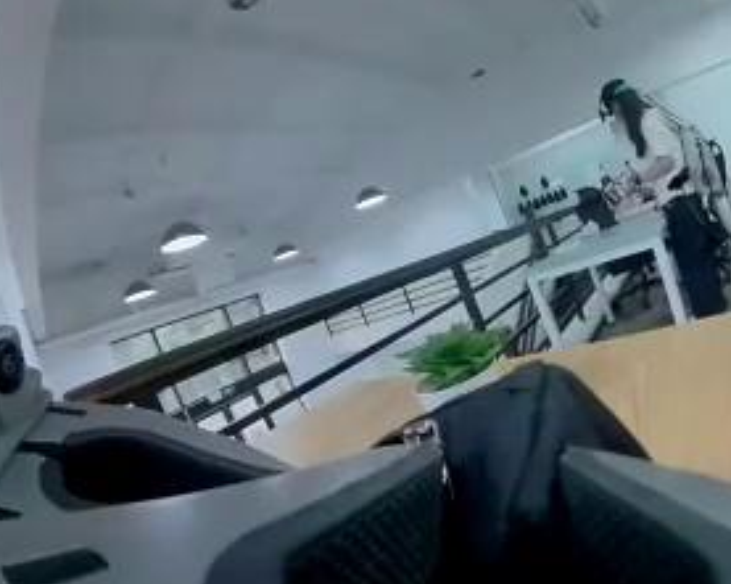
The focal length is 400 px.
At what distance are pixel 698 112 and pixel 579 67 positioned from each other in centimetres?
182.2

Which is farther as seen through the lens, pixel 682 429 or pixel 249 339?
pixel 249 339

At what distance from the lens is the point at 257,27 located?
342.8 cm

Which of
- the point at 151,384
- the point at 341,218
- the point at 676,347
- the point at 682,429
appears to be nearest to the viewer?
the point at 682,429

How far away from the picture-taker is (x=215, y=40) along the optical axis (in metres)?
3.437

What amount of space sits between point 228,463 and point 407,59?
17.683ft

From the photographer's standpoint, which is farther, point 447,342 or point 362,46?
point 362,46

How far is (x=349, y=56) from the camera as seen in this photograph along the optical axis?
4.308m

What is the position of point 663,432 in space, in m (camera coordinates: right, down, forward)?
(0.274, 0.144, 0.301)

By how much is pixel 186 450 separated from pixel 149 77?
14.758 ft

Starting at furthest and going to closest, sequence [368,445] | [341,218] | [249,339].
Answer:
[341,218]
[249,339]
[368,445]

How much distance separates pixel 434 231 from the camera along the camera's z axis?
19.124 ft

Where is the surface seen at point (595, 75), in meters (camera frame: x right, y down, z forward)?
(3.048, -3.069, 4.415)

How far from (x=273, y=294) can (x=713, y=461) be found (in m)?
6.797

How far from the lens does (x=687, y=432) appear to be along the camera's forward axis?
0.278 meters

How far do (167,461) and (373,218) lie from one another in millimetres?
6179

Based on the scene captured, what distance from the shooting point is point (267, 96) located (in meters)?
4.542

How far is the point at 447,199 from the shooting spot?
5763 mm

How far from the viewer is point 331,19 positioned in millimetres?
3563

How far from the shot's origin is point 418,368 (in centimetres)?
50.7

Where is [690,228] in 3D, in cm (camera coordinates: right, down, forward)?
(158.5, -30.2, 151.5)

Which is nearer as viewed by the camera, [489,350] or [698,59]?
[489,350]

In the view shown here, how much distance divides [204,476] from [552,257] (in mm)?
2337
